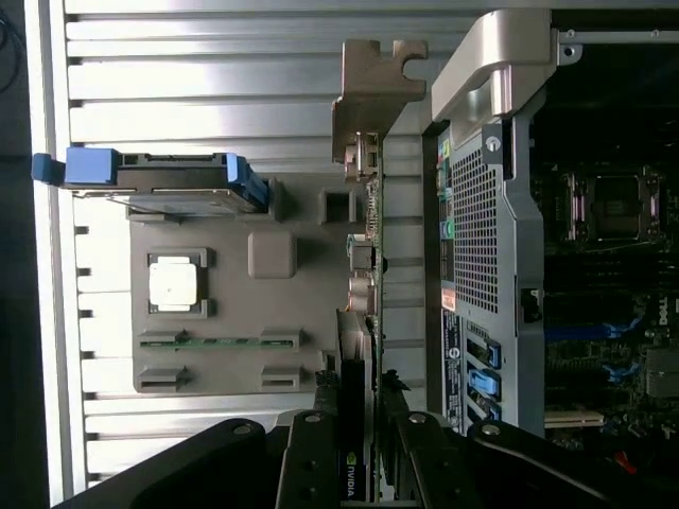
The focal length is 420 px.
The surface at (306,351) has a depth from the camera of 15.7in.
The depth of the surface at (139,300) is 15.4in.
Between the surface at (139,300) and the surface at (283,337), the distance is 5.6in.
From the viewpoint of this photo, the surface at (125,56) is 15.6in away.
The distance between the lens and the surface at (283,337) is 14.7in.
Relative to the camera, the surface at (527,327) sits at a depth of 9.4in.
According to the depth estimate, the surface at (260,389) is 15.4in from the camera.
